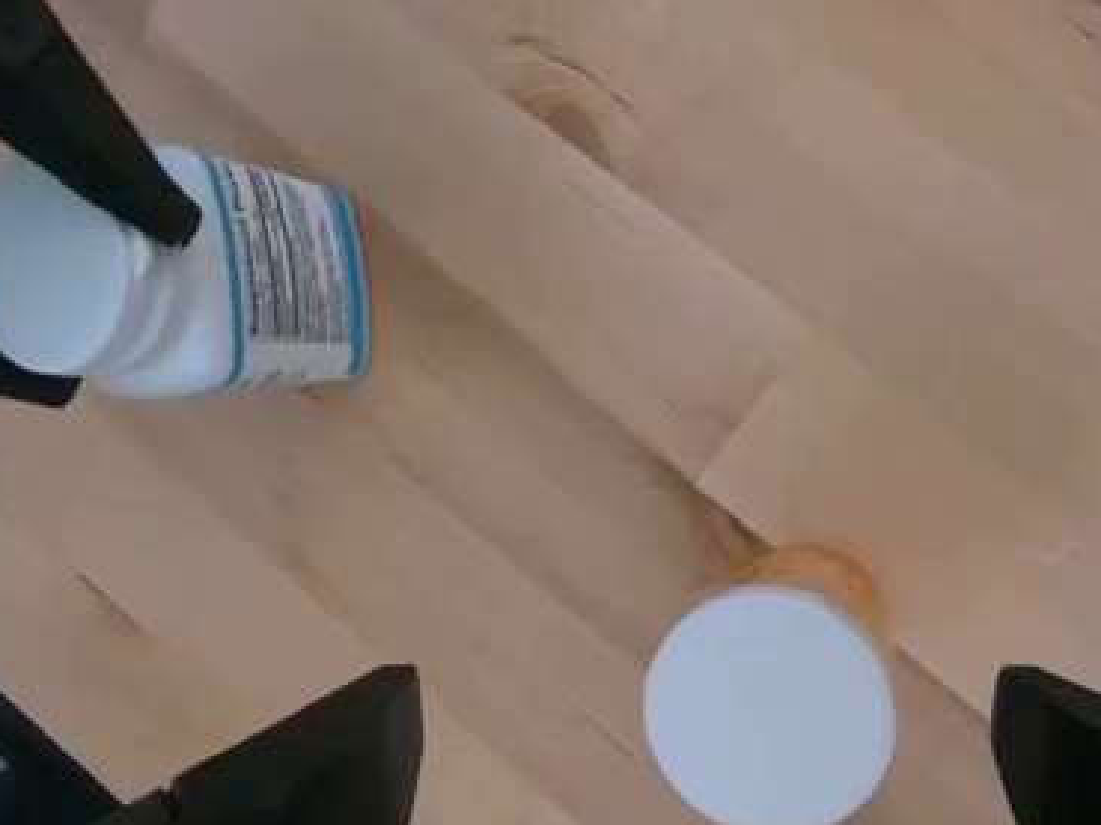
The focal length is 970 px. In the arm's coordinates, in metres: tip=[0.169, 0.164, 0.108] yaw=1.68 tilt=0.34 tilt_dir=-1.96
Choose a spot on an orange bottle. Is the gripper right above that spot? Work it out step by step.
Orange bottle: at (775, 704)
Where the gripper would land: (795, 575)
Gap right in the picture ≈ -0.002 m
Gap up in the picture ≈ -0.022 m
Picture right, in the arm's axes = (cos(yaw), sin(yaw)) = (cos(1.68), sin(1.68)) = (-0.109, 0.994)
Picture up, in the arm's axes = (-sin(yaw), cos(yaw)) = (-0.994, -0.109)
Move = gap right × picture right + gap up × picture up = -0.002 × (-0.109, 0.994) + (-0.022) × (-0.994, -0.109) = (0.022, 0.000) m
Target = tip + move = (0.169, 0.164) + (0.022, 0.000) = (0.191, 0.164) m
Distance to move = √(0.022² + 0.000²) = 0.022 m
Lined up (within 0.02 m)? 0.022 ≥ 0.02, so no
